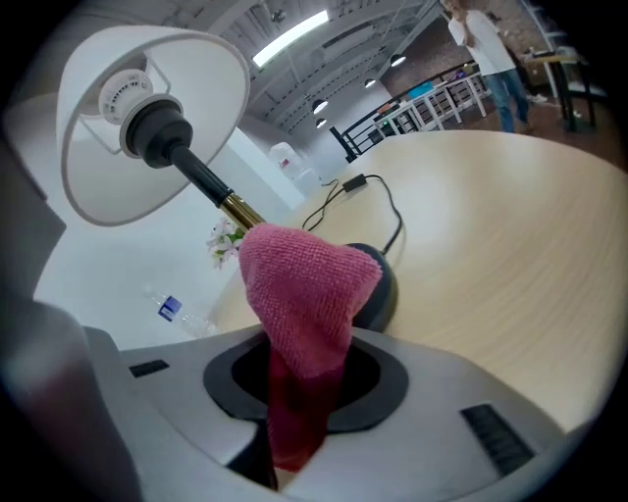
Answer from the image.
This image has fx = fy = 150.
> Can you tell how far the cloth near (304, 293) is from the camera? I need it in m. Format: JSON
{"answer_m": 0.062}
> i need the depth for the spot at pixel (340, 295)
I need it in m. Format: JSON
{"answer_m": 0.061}
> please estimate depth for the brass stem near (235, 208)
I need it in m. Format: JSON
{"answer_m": 0.100}
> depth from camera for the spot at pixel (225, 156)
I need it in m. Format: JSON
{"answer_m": 0.958}
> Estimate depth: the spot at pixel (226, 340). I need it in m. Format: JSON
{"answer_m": 0.065}
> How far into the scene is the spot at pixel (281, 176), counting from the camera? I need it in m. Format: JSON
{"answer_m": 1.397}
